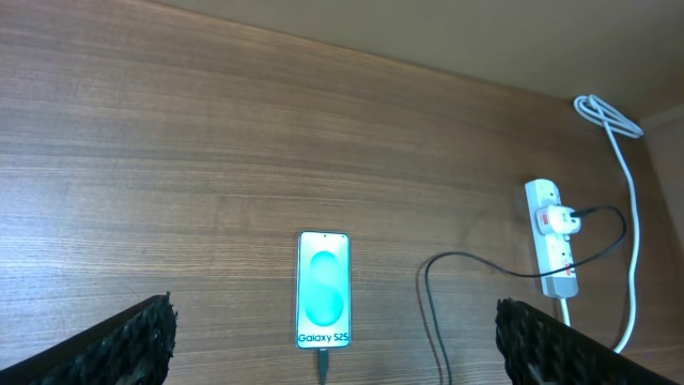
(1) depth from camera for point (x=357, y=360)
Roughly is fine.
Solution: 44 cm
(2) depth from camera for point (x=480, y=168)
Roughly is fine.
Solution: 62 cm
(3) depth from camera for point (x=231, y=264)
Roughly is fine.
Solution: 43 cm
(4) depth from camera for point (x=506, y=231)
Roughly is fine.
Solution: 60 cm
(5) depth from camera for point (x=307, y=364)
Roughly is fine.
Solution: 42 cm
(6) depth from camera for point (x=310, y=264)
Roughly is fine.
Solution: 46 cm
